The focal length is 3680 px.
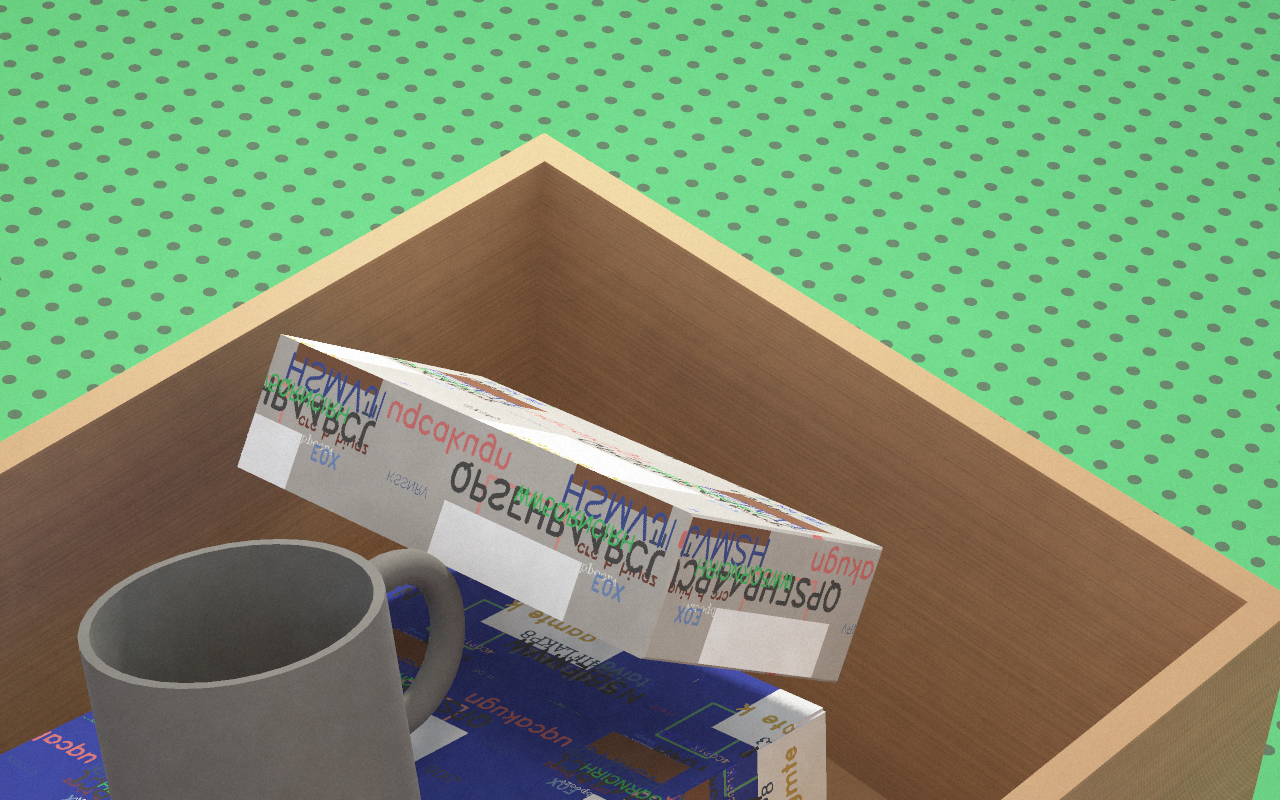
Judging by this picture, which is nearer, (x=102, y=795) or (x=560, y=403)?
(x=102, y=795)

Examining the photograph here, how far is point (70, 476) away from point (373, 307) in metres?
0.122

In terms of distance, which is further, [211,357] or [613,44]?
[613,44]

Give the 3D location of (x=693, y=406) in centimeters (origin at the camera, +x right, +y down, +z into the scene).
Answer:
(1.7, 0.2, 118.0)

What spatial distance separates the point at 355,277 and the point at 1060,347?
0.360m

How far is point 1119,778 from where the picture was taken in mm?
1002

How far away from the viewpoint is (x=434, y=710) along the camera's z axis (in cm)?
102.3

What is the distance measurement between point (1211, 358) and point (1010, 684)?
299mm

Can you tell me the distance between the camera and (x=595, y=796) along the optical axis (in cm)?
102.7

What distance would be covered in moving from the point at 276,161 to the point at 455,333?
28.5 centimetres

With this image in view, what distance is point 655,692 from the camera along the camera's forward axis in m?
1.078

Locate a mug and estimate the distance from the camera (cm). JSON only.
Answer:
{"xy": [279, 715], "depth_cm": 93.4}

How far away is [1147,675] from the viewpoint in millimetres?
1084

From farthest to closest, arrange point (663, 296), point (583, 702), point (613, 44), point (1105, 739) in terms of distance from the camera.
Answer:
1. point (613, 44)
2. point (663, 296)
3. point (583, 702)
4. point (1105, 739)

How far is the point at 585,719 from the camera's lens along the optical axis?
3.495 ft

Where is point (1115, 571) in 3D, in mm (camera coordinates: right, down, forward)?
(139, 50, 1073)

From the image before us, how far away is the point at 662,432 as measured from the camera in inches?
47.18

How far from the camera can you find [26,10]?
151.8cm
